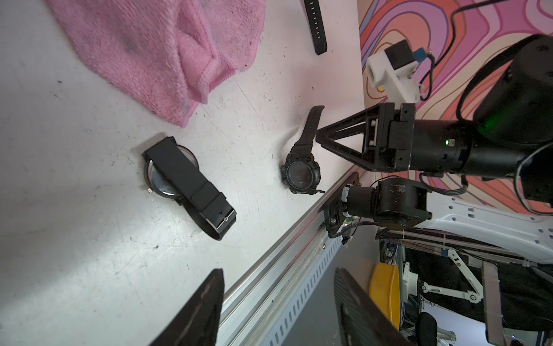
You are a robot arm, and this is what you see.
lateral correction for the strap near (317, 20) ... right: 6.5 cm
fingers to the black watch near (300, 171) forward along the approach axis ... 16.1 cm
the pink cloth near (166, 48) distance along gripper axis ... 6.6 cm
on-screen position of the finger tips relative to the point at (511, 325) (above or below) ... above
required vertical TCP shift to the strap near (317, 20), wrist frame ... up: 14.9 cm
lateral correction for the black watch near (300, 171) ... right
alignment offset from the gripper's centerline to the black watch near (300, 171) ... right: 3.0 cm, then down: 2.6 cm
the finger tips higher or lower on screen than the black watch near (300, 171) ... lower
